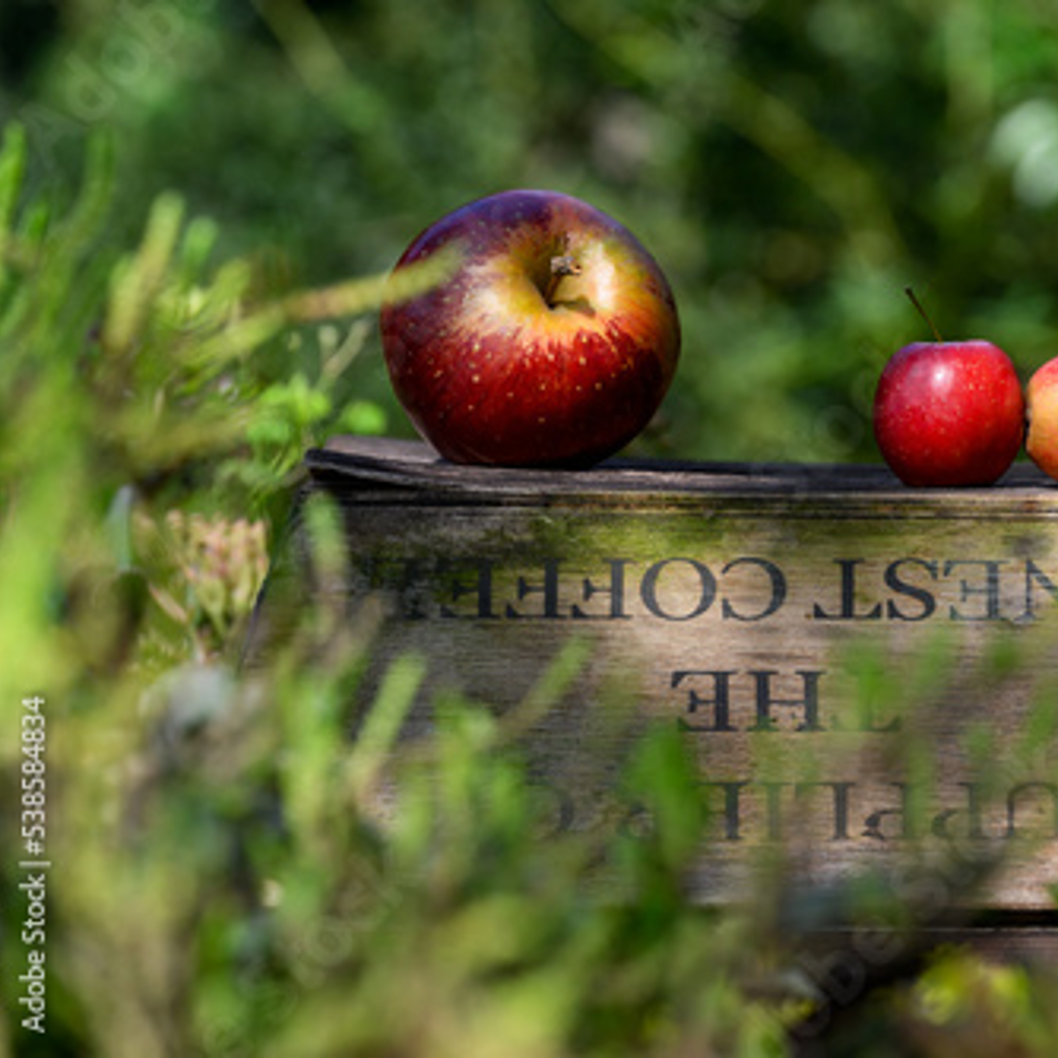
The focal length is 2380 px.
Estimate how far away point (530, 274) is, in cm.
71.8
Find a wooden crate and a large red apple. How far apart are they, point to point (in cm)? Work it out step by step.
Wooden crate: at (818, 647), depth ≈ 67.5 cm
Large red apple: at (533, 334), depth ≈ 70.6 cm
Difference across the image ≈ 12.4 cm
Depth difference = 70.6 − 67.5 = 3.1 cm
Distance = √(difference across the image² + depth difference²) = √(12.4² + 3.1²) = 12.8 cm
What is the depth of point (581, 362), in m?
0.708
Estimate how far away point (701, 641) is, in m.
0.674
